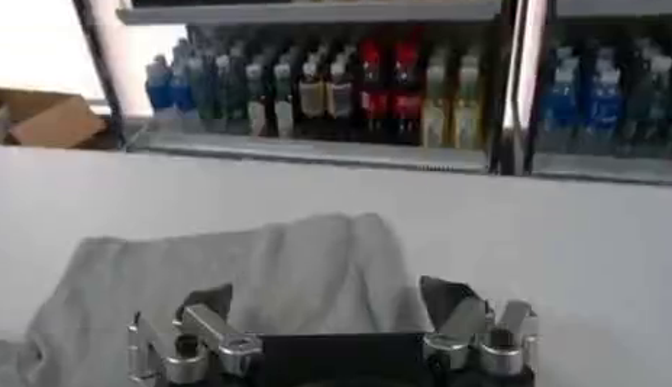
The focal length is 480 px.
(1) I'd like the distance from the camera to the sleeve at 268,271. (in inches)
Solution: Roughly 9.6 in
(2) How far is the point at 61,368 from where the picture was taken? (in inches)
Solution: Roughly 7.9 in
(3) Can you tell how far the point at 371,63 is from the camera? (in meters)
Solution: Roughly 1.053 m
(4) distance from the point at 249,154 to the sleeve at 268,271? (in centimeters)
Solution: Roughly 96.0 cm
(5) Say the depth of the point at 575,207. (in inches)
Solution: Roughly 10.6 in
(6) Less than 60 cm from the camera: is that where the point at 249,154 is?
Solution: Nope
